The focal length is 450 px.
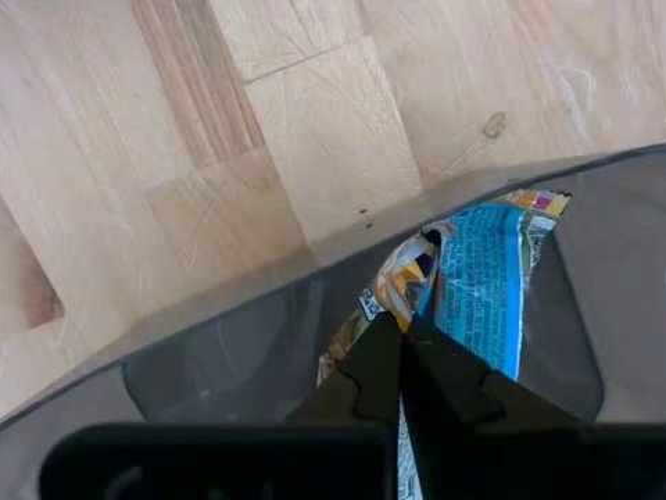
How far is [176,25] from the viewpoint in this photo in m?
0.16

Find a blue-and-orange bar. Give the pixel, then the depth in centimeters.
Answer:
[480, 285], 12.5 centimeters

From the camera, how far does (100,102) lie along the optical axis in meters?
0.16

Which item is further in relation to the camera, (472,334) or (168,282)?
(168,282)

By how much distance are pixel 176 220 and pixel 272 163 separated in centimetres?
4.2

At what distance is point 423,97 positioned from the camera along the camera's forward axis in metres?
0.16

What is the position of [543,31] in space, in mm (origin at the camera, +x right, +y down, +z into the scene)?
(75, -78, 157)

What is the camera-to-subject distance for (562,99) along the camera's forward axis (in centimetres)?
16.2

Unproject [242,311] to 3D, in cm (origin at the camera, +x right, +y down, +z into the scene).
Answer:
(-3.5, 2.4, 17.7)

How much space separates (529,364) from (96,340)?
174 mm

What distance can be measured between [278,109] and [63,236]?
9.3 centimetres

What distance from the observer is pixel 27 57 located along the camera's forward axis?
0.16 meters

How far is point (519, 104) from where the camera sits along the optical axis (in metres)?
0.16

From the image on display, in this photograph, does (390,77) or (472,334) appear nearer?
(472,334)

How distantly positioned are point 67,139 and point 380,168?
0.370ft

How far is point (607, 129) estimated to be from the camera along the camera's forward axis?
0.16 meters

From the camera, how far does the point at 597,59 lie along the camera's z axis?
0.521 ft

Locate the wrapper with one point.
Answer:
[432,313]
